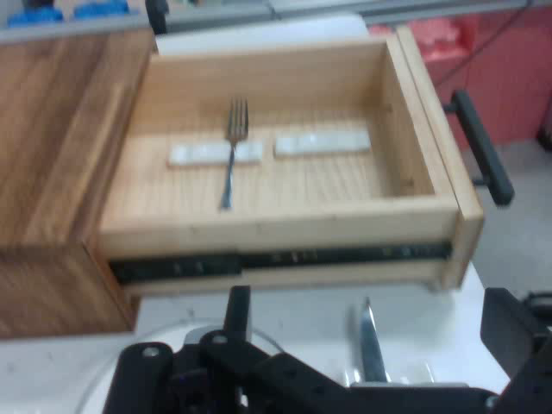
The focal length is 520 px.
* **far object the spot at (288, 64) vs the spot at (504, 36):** the spot at (504, 36)
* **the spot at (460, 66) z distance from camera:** 62.4 inches
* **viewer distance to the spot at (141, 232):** 16.9 inches
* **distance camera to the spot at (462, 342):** 17.4 inches
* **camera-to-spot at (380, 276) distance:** 18.8 inches
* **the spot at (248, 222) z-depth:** 16.8 inches
